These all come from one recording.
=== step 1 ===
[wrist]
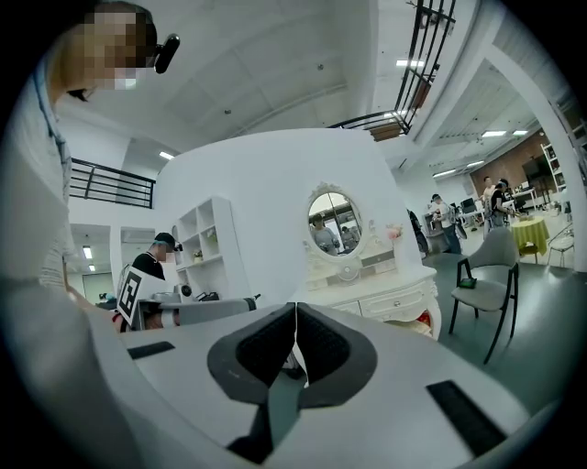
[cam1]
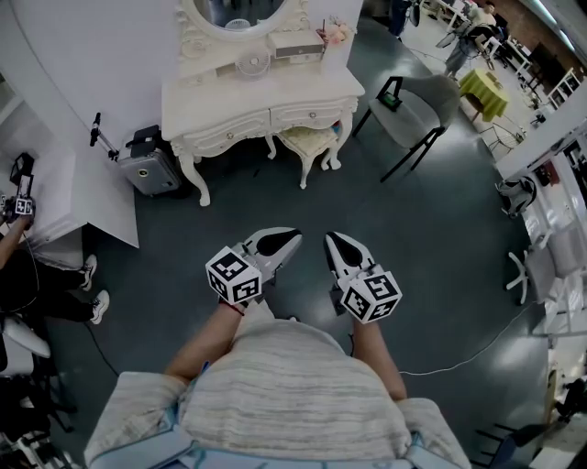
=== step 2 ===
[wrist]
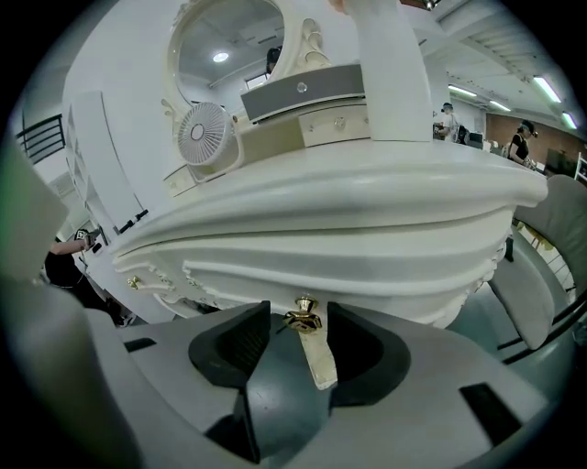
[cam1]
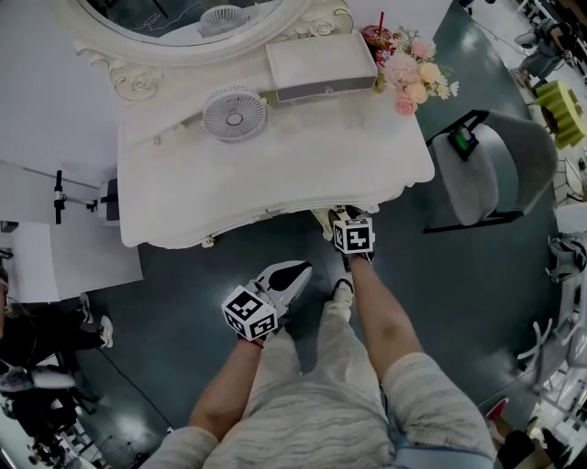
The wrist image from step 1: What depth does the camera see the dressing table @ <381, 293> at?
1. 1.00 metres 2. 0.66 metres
2.
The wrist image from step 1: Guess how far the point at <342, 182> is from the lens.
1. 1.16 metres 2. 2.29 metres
1.
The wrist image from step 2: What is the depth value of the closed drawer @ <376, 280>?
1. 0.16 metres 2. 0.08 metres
2.
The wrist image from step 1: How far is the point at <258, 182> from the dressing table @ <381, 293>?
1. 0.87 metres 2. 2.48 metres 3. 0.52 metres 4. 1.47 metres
4.
